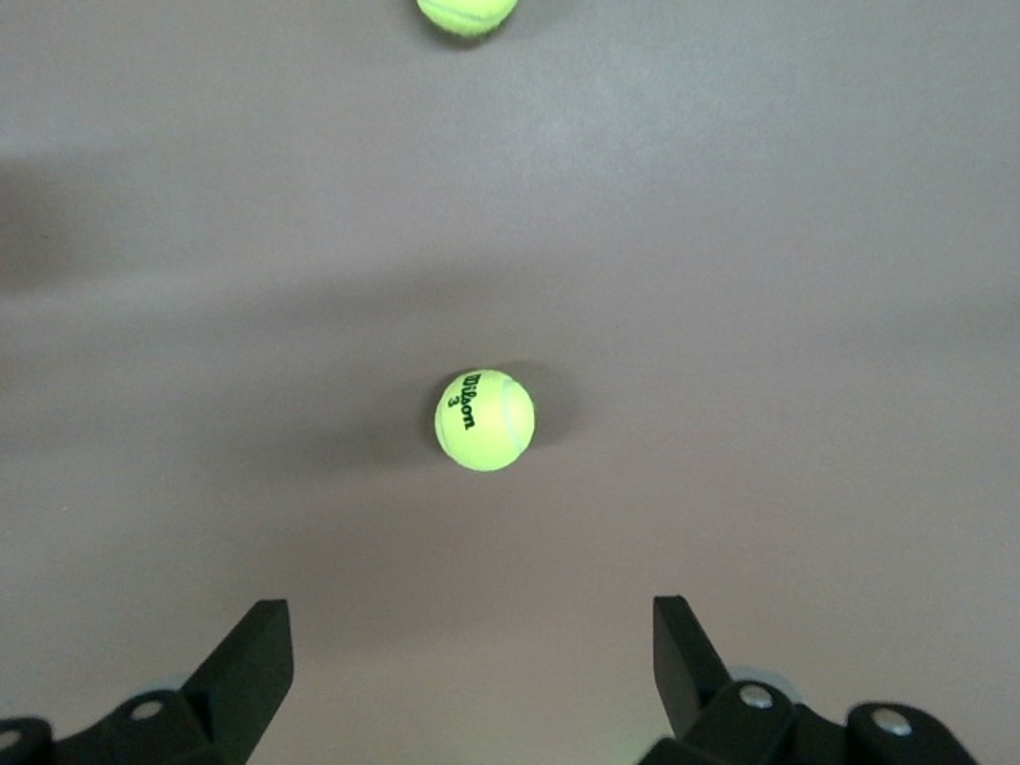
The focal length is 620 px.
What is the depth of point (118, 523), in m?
0.485
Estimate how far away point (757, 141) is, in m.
0.405
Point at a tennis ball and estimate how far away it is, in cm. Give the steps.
Position in the image: (483, 413)
Edge pixels: (484, 370), (484, 470)
Apparent span = 470 - 370 = 100 px
Actual span ≈ 6.8 cm
Depth = focal length · actual span / apparent span = 620 · 6.8 / 100 = 42.2 cm
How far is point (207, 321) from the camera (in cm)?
43.7
